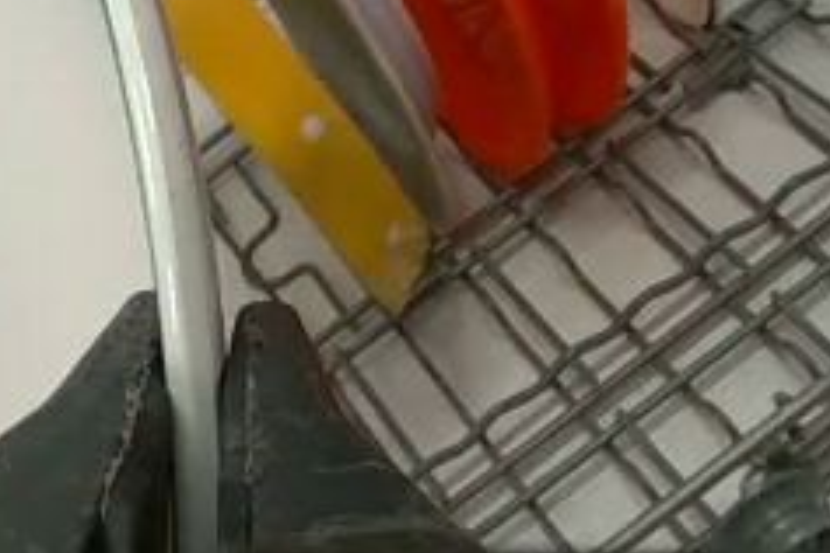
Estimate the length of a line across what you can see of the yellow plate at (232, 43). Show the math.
Real span: about 2.5 cm
Opposite edges: (221, 107), (292, 50)
Apparent span = sqrt((292 - 221)^2 + (107 - 50)^2) = 91 px
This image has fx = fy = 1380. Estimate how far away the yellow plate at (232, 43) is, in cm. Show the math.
Depth = focal length * real span / apparent span = 1380 * 2.5 / 91 = 37.9 cm
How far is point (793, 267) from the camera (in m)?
0.421
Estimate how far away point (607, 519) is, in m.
0.400
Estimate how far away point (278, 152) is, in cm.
35.7
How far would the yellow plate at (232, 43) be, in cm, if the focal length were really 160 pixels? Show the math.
Depth = focal length * real span / apparent span = 160 * 2.5 / 91 = 4.4 cm
